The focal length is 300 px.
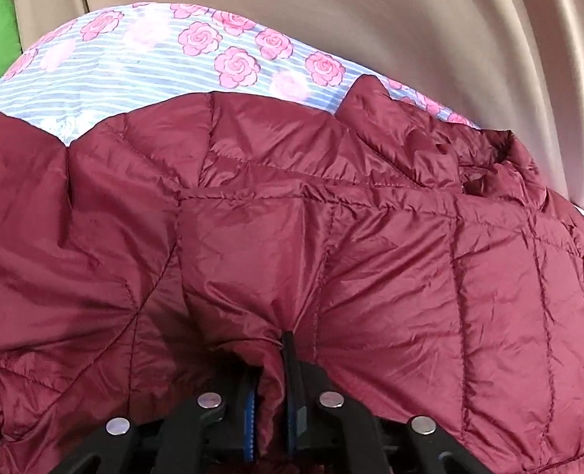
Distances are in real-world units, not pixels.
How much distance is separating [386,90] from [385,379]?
0.716 ft

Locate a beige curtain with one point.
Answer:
[416, 23]

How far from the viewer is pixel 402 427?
6.4 centimetres

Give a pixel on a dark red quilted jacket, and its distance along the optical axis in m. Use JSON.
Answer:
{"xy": [270, 222], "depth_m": 0.130}

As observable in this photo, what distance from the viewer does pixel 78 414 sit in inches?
3.22

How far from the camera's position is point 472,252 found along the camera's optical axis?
149mm

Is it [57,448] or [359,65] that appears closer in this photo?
[57,448]

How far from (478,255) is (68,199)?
0.723ft

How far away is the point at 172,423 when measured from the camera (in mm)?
59

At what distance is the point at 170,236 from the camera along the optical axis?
12.2 centimetres

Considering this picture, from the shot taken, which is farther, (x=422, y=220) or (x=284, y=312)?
(x=422, y=220)

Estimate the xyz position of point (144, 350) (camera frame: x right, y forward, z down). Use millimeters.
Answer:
(-60, 104, 45)

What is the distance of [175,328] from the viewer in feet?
0.369

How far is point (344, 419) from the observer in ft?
0.209

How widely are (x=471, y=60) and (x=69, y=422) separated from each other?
0.366m

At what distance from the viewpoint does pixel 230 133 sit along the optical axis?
15.0 centimetres

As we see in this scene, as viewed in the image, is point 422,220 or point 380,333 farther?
point 422,220

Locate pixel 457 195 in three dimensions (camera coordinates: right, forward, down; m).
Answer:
(0.105, 0.168, -0.029)
